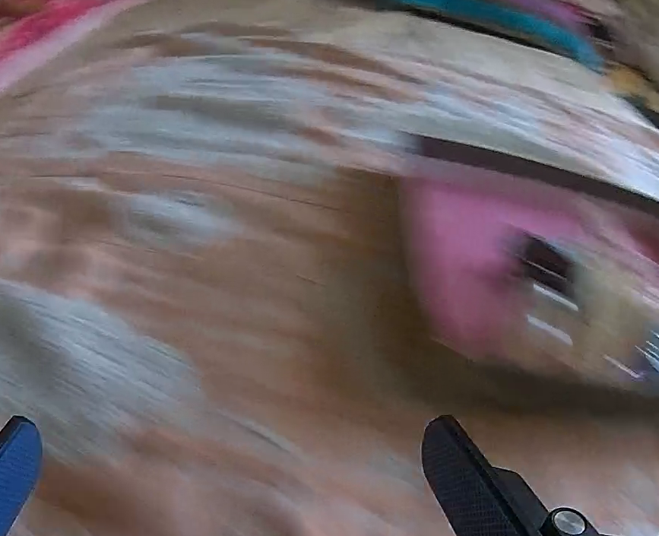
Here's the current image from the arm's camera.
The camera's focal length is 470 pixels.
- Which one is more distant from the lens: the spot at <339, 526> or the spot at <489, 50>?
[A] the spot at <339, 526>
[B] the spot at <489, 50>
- B
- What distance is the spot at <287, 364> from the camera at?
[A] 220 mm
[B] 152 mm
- A
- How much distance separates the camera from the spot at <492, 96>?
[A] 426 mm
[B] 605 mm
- B
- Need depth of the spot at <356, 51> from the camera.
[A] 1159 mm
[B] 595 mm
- B
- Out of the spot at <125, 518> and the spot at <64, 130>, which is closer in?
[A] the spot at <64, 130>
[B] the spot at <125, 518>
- B
